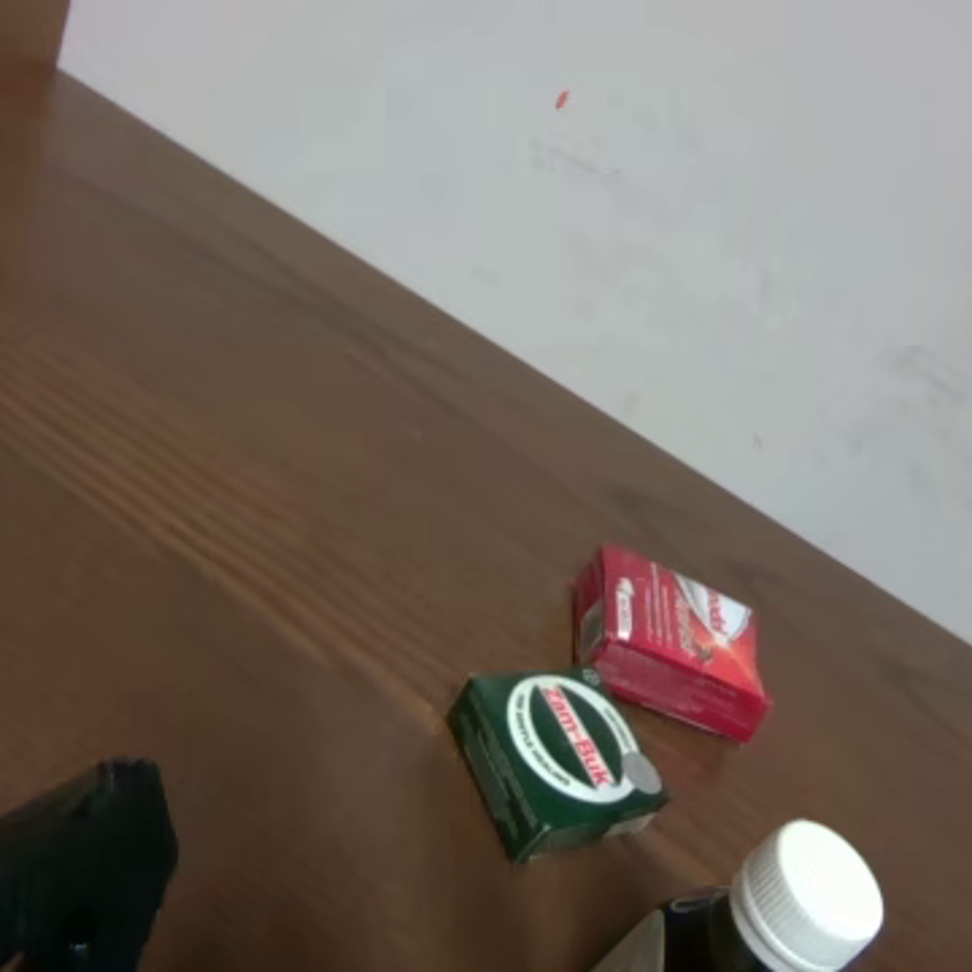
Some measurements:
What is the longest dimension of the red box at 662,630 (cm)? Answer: Probably 9.2 centimetres.
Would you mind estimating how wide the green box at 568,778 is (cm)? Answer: The green box at 568,778: about 6.2 centimetres.
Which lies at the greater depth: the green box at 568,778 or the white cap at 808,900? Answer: The green box lies farther out.
